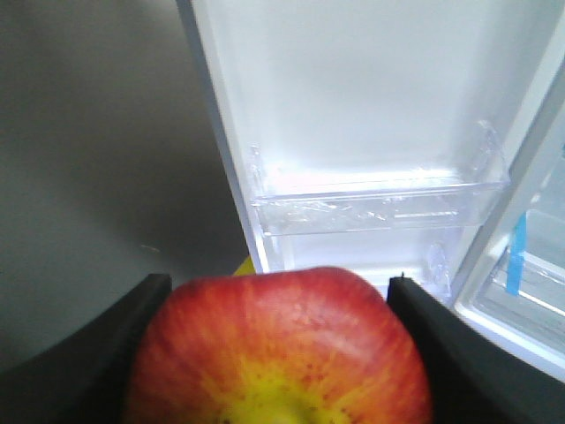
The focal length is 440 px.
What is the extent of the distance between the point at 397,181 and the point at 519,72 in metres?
0.181

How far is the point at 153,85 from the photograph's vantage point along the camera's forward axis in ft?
6.195

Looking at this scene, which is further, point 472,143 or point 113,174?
point 113,174

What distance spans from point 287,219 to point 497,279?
62.6cm

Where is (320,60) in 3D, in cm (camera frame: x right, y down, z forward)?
(3.8, -13.3, 42.6)

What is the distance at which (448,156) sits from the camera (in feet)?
1.772

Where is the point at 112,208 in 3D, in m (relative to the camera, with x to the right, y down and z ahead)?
(-0.574, 0.038, 1.483)

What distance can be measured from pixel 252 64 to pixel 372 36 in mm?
115

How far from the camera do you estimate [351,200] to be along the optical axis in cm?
49.7

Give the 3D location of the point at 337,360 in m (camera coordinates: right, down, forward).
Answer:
(0.011, 0.032, 0.087)

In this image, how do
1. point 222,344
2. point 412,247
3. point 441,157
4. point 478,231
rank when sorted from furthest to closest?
1. point 412,247
2. point 478,231
3. point 441,157
4. point 222,344

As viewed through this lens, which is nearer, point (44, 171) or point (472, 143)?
point (472, 143)

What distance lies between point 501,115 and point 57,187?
1.507 metres

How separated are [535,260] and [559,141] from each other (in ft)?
1.236

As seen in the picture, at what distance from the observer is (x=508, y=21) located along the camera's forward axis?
398 mm

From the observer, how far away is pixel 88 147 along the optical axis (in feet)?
5.524

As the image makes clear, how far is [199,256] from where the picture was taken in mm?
1331

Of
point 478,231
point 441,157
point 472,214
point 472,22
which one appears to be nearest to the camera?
point 472,22

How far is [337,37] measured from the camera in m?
0.408

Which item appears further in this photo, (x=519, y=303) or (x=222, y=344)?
(x=519, y=303)

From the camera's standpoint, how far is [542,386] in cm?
7.4

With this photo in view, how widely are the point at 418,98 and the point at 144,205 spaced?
46.73 inches

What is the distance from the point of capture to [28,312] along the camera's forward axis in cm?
127.4
